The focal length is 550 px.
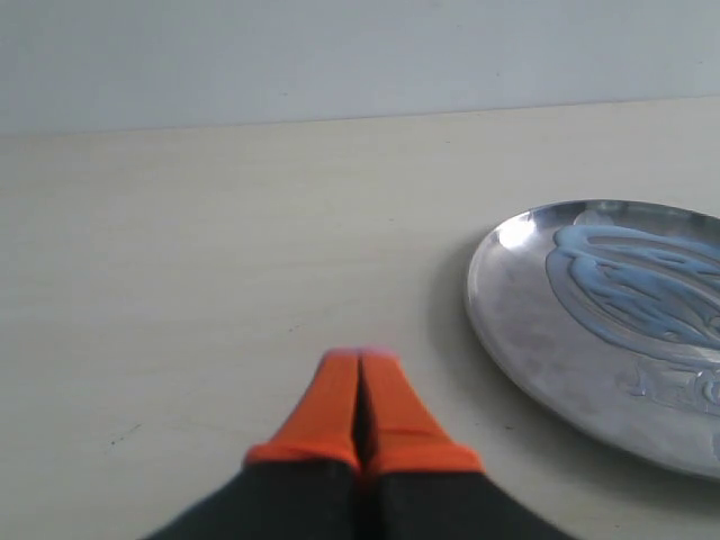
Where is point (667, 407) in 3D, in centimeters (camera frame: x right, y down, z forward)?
(16.8, 8.9, 30.4)

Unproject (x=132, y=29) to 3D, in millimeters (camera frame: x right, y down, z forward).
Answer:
(-226, -214, 559)

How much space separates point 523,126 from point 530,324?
323mm

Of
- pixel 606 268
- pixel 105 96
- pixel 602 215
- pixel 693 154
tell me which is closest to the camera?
pixel 606 268

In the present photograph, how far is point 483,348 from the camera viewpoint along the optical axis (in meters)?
0.35

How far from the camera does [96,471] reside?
0.929ft

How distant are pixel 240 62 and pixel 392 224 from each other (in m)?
0.27

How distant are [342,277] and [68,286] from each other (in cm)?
19.8

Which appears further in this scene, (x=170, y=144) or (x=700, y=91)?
(x=700, y=91)

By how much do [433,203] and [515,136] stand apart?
0.17 metres

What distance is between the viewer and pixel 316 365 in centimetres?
33.8

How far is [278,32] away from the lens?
57.5 cm

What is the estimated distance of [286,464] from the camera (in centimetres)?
7.4

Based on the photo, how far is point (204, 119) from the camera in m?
0.62

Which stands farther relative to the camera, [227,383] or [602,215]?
[602,215]

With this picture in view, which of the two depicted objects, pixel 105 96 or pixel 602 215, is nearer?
pixel 602 215

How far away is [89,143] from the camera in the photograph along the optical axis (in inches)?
23.59

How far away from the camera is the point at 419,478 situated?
0.07 meters

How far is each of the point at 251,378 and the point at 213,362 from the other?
28 millimetres

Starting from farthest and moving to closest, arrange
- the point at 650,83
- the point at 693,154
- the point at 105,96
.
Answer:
the point at 650,83 > the point at 105,96 > the point at 693,154

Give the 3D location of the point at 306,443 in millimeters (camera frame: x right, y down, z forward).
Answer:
(-7, 28, 79)

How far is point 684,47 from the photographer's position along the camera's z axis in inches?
24.89

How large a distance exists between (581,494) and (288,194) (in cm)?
33.6
